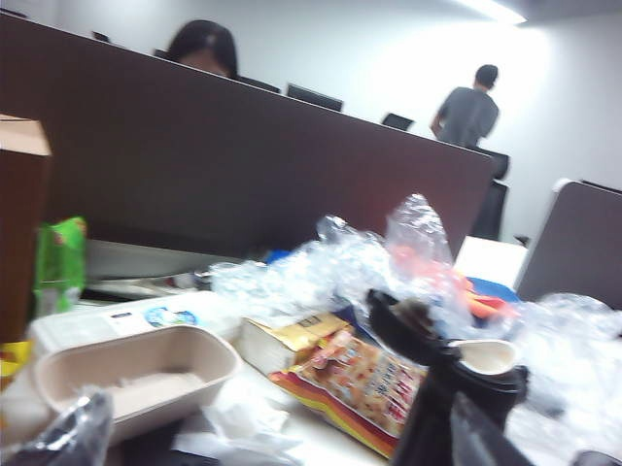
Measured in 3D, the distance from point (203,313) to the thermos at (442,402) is 39.5 centimetres.
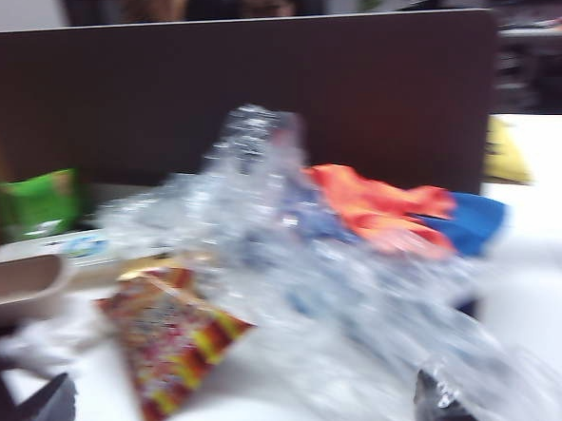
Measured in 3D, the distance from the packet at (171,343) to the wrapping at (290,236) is 17.3 centimetres.
